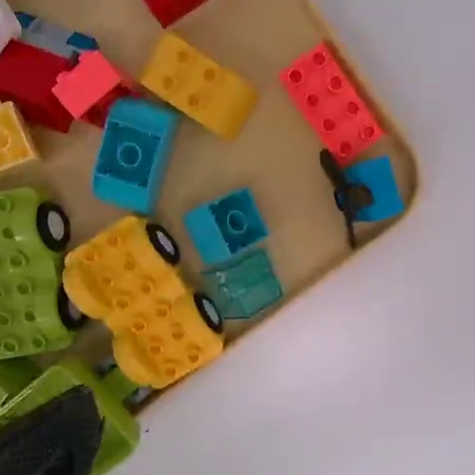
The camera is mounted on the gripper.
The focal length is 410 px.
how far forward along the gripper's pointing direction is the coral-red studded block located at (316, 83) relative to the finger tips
18.3 centimeters

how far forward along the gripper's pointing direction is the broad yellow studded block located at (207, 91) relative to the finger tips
17.1 centimeters

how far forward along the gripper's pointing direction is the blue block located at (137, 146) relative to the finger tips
16.0 centimeters

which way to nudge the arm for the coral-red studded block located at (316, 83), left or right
right

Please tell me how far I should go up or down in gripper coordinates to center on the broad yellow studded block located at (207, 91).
up 5.5 centimeters

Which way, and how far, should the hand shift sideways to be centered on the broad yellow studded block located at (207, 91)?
left 5.0 centimeters

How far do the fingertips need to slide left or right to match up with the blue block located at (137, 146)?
left 8.9 centimeters

